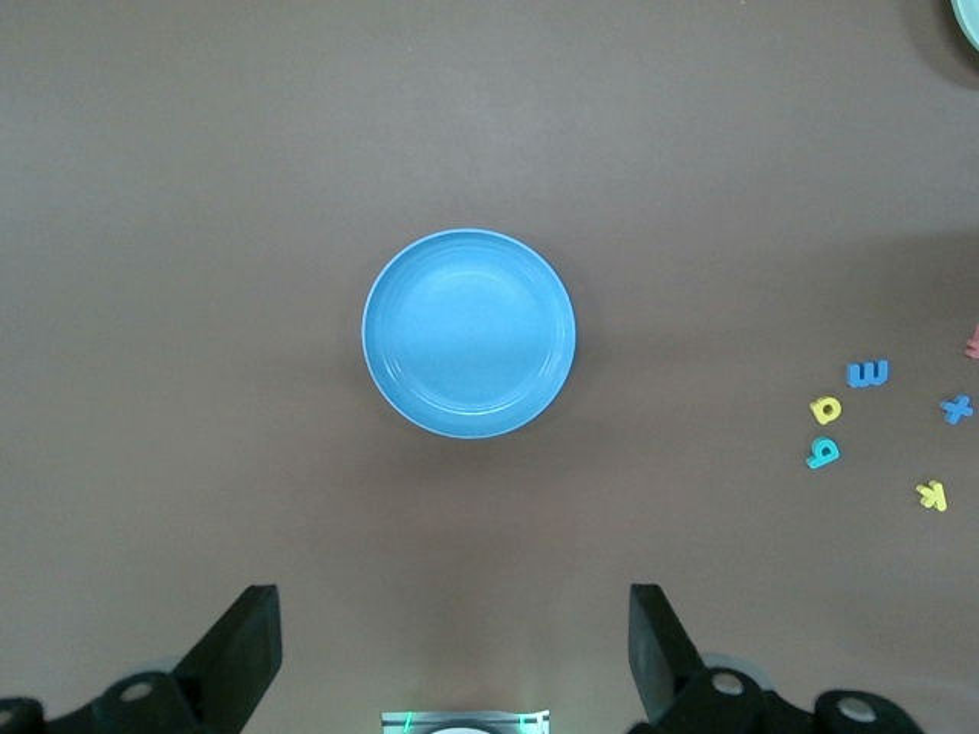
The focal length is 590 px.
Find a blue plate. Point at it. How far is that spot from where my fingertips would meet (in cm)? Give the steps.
Where the fingertips would meet: pixel (457, 597), depth: about 16.4 cm
Blue plate: pixel (467, 312), depth: about 56.2 cm
Ahead = object depth - fingertip depth = 56.2 - 16.4 = 39.8 cm
Right of the fingertips: about -1.5 cm
Down from the fingertips: about -12.0 cm
Total distance = sqrt(ahead^2 + right^2 + down^2) = sqrt(39.8^2 + (-1.5)^2 + (-12.0)^2) = 41.6 cm
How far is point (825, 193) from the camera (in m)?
0.538
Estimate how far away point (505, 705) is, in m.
0.675
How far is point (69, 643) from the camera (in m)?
0.654
